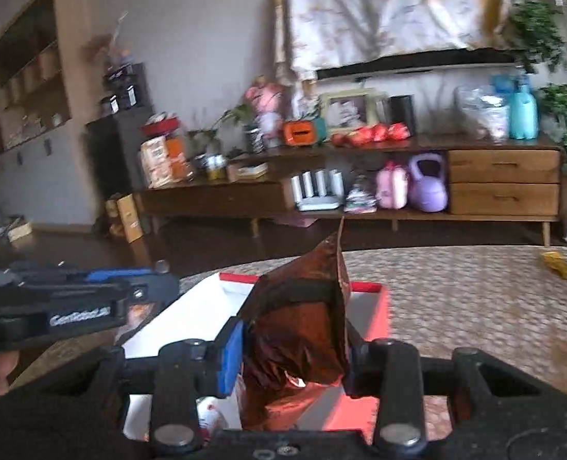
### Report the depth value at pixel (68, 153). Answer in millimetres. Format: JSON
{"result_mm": 2796}

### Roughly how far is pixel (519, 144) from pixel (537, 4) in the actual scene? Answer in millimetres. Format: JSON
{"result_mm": 625}

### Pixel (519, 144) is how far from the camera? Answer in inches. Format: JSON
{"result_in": 52.3}

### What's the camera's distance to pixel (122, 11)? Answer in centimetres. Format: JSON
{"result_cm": 235.5}

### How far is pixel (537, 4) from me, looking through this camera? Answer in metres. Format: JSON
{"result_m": 1.123}

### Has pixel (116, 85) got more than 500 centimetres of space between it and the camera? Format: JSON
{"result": false}

